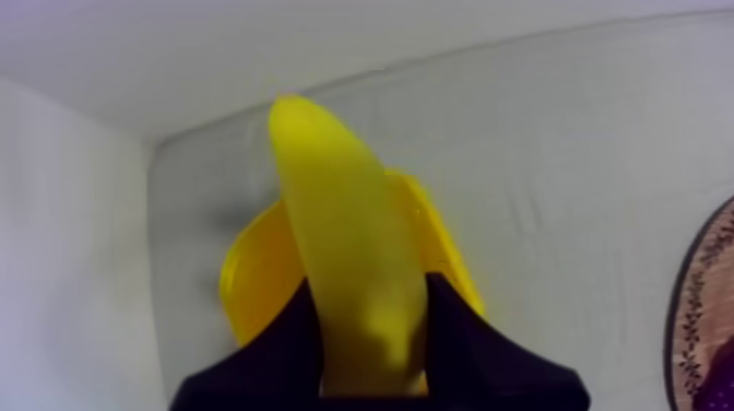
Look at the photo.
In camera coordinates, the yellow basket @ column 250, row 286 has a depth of 34 cm.
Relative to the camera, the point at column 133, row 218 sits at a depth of 50 cm.
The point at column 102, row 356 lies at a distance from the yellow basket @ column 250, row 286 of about 24 cm.
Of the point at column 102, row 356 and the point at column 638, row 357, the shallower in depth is the point at column 638, row 357.
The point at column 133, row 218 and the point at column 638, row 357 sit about 61 cm from each other.
